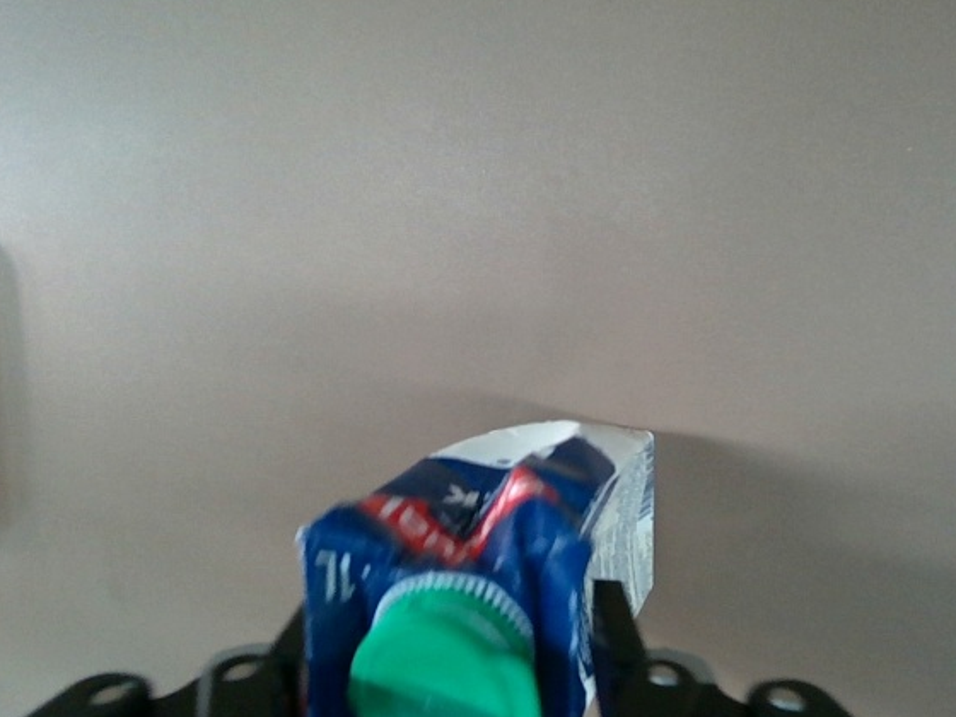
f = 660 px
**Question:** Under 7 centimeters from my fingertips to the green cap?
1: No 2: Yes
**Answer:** 2: Yes

